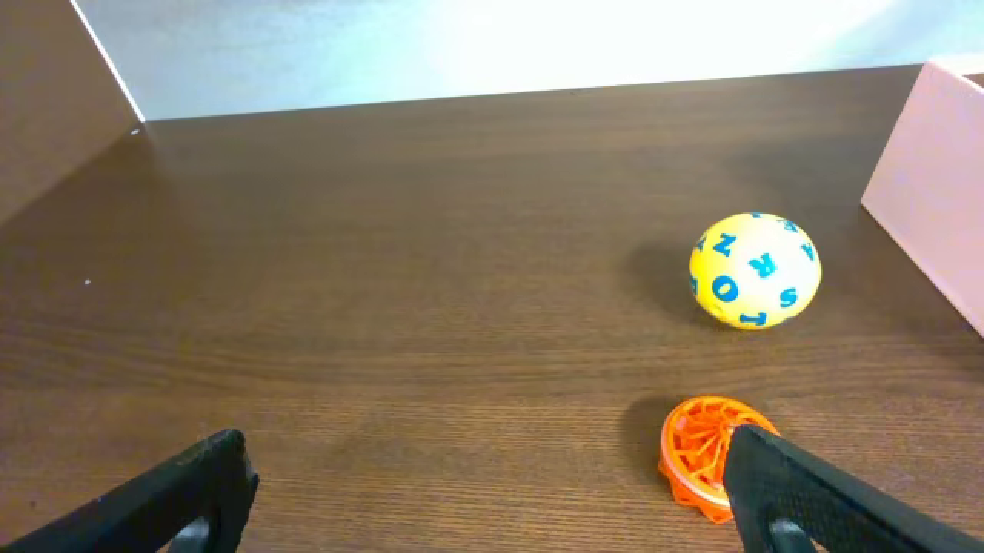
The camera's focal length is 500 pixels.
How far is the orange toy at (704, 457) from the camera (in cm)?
23.0
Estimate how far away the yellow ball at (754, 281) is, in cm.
27.0
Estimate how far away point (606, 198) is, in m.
0.406
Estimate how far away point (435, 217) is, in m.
0.414
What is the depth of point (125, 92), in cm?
63.3
